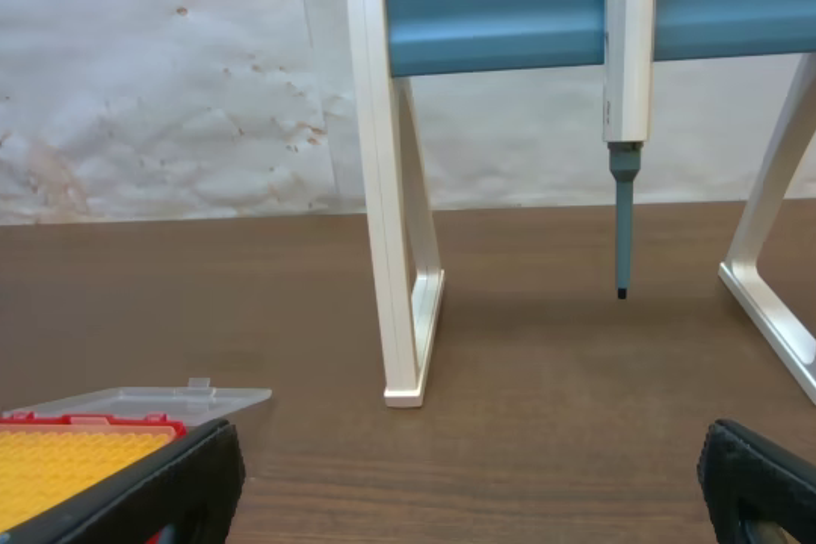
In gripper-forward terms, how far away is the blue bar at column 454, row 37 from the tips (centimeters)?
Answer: 23
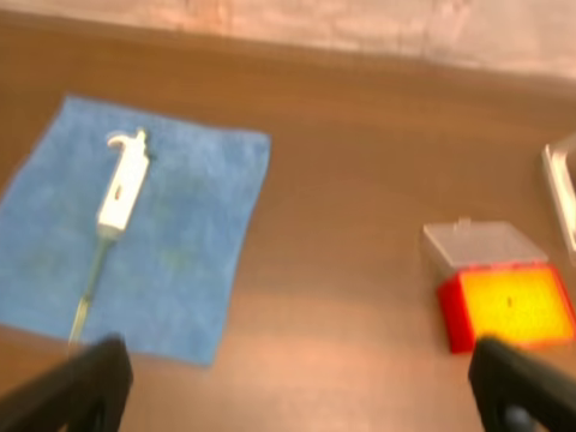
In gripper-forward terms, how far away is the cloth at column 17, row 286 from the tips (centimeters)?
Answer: 25
